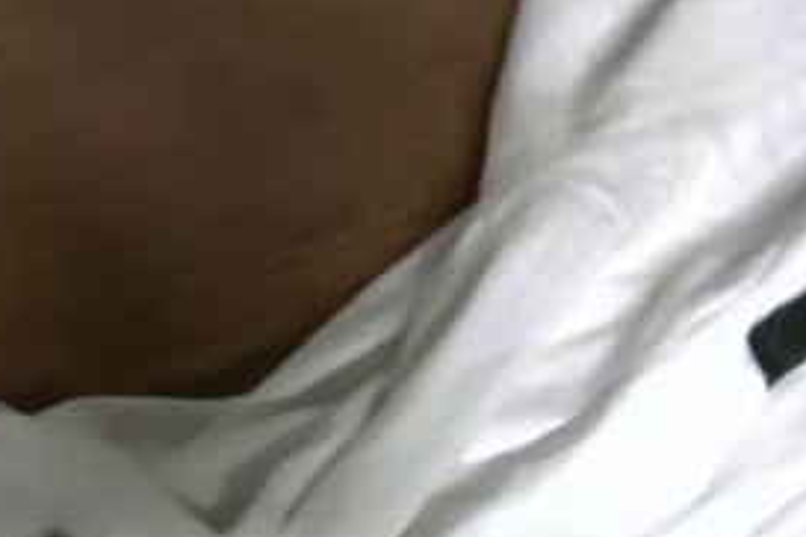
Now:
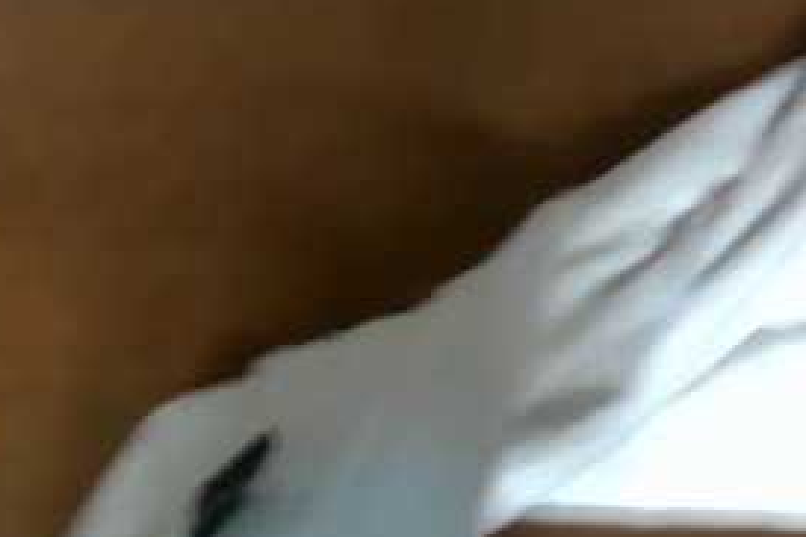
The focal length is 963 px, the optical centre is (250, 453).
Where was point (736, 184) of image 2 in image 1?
[445, 329]
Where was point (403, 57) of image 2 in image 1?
[99, 265]
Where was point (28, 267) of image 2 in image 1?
out of view
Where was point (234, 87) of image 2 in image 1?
out of view
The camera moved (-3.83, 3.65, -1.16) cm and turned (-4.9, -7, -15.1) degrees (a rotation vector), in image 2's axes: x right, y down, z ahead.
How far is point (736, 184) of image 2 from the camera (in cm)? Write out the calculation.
Same point in image 1: (445, 329)
Lens distortion: small
Corrected for the turn = (445, 329) rotated by (4.9, 7, 15.1) degrees = (612, 313)
Shift in y = 313 - 184 = 129 px
Pixels from centre = 313 - 453 = -140 px
Depth = (focal length × move down - pixels from centre × move ahead) / shift = (963 × 3.65 - (-140) × (-1.16)) / 129 = (3514.95 - 162.4) / 129 = 3352.55 / 129 = 26.0 cm
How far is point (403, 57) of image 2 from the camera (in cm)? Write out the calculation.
Same point in image 1: (99, 265)
Lens distortion: small
Corrected for the turn = (99, 265) rotated by (4.9, 7, 15.1) degrees = (280, 163)
Shift in x = 280 - 403 = -123 px
Pixels from centre = 280 - 250 = 30 px
Depth = (focal length × move right - pixels from centre × move ahead) / shift = (963 × (-3.83) - 30 × (-1.16)) / (-123) = (-3688.29 - (-34.8)) / (-123) = -3653.49 / (-123) = 29.7 cm
